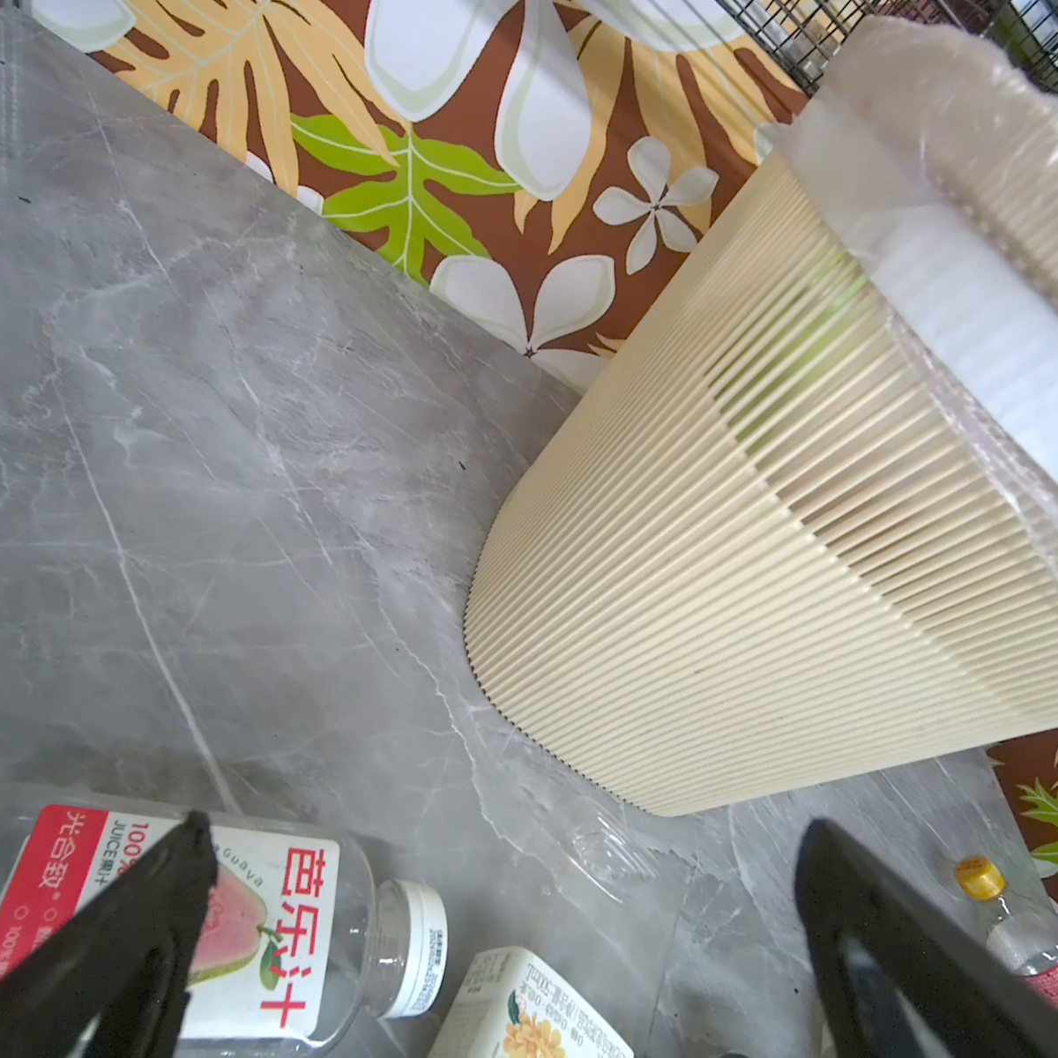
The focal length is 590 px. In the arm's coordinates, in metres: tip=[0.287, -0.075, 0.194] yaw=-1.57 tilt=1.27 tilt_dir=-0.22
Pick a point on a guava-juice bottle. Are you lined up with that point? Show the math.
Guava-juice bottle: at (290, 909)
Going straight down, the gripper lands at: (245, 968)
Offset right in the picture ≈ 0.010 m
Offset up in the picture ≈ 0.015 m
Picture right, in the arm's axes = (cos(yaw), sin(yaw)) = (cos(-1.57), sin(-1.57)) = (0.001, -1.000)
Picture up, in the arm's axes = (-sin(yaw), cos(yaw)) = (1.000, 0.001)
Move = offset right × picture right + offset up × picture up = 0.010 × (0.001, -1.000) + 0.015 × (1.000, 0.001) = (0.015, -0.010) m
New position = tip + move = (0.287, -0.075) + (0.015, -0.010) = (0.302, -0.085) m
Distance to move = √(0.015² + (-0.010)²) = 0.018 m
Lined up (within 0.02 m)? 0.018 < 0.02, so yes
